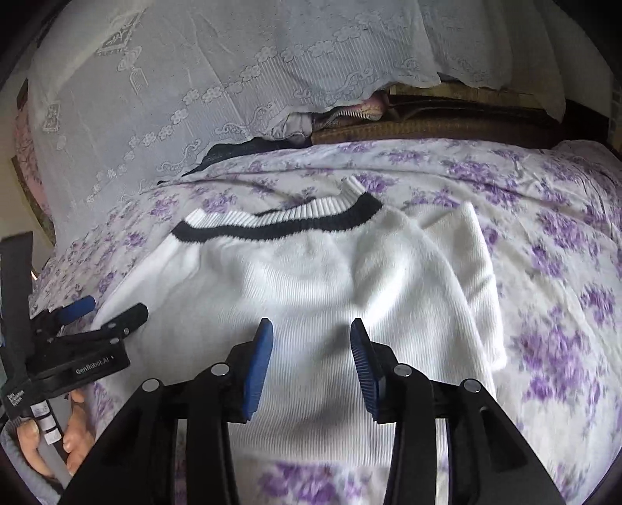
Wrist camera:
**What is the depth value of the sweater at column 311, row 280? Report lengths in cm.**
Its depth is about 17.6 centimetres.

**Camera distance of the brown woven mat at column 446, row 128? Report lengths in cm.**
The depth is 39.7 centimetres.

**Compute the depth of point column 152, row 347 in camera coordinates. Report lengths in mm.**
It's about 147 millimetres away.

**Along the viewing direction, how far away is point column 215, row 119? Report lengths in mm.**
That's 481 millimetres.

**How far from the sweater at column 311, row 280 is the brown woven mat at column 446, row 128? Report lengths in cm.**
That's roughly 47.7 centimetres.

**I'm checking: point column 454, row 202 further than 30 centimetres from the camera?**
no

